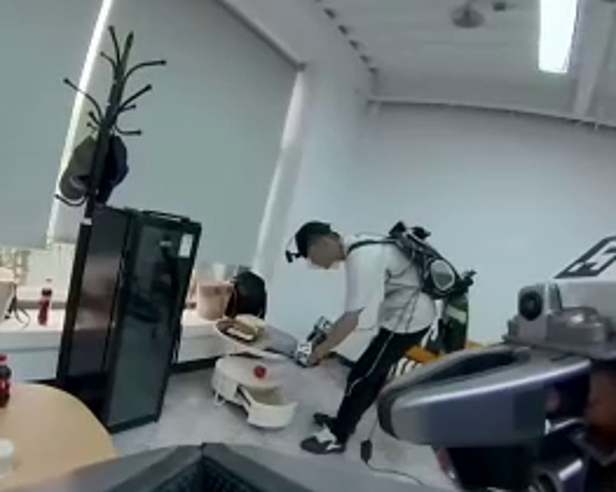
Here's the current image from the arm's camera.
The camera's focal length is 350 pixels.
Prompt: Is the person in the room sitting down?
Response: No, they're standing and bending forward.

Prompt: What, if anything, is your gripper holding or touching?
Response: Nothing that can be seen.

Prompt: Is the bottle at [1, 378] or is pixel [497, 162] the farther one from the camera? Reply in plain English.
Response: That's pixel [497, 162].

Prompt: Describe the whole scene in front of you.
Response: A person in a white top, dark trousers and a black cap, wearing a backpack-like device, leans over a small white two-level stand in a bright room. To the left are a dark glass-fronted cabinet, a black coat rack and a light wooden table, with large grey blinds behind them. Part of a grey and black mechanical device fills the right foreground.

